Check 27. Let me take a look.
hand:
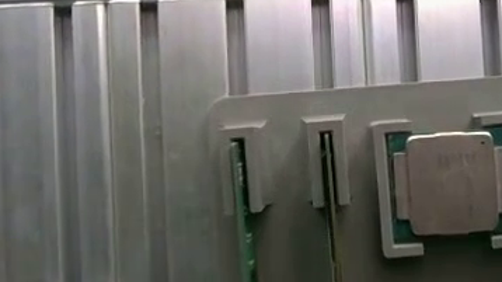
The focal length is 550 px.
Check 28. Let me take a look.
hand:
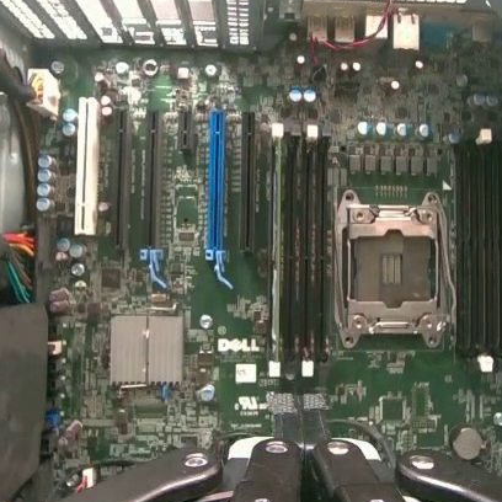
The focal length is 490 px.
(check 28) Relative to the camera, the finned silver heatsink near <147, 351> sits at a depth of 0.303 m.
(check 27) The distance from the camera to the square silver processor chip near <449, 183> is 0.236 m.
